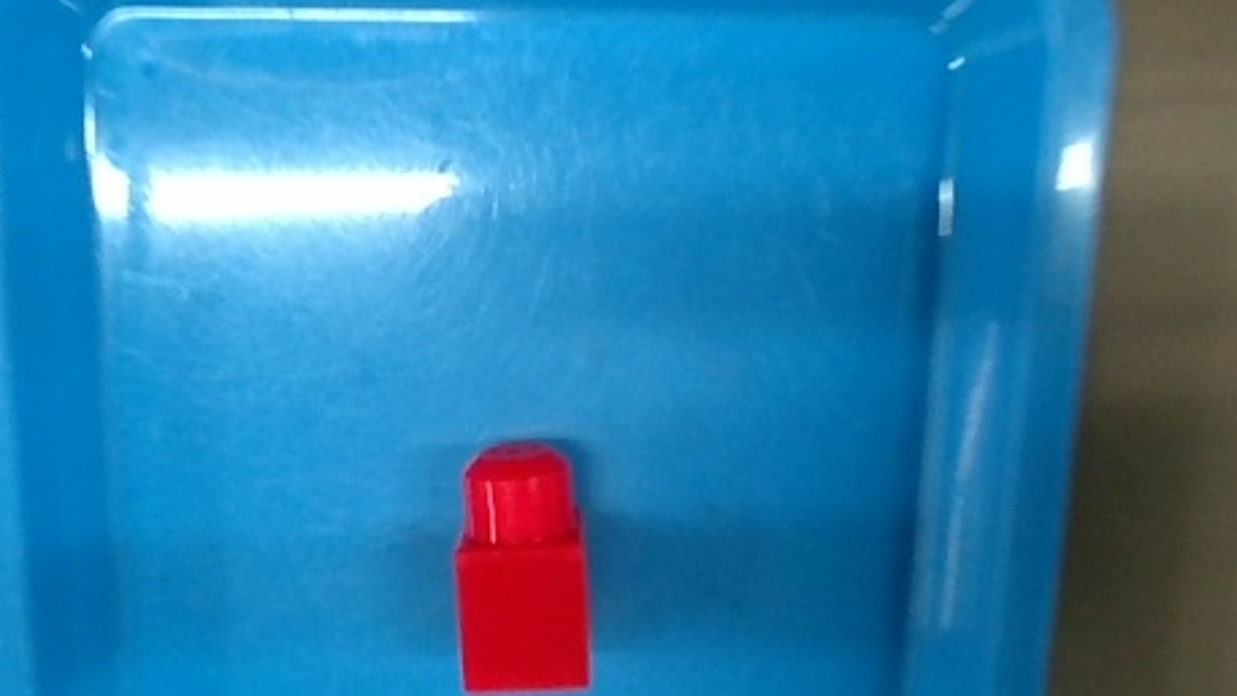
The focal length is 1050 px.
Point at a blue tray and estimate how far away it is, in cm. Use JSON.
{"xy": [353, 180], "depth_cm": 26.1}
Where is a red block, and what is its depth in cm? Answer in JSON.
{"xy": [523, 551], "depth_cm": 24.8}
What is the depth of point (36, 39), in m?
0.240
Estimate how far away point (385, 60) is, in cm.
25.6
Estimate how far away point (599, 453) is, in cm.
27.5
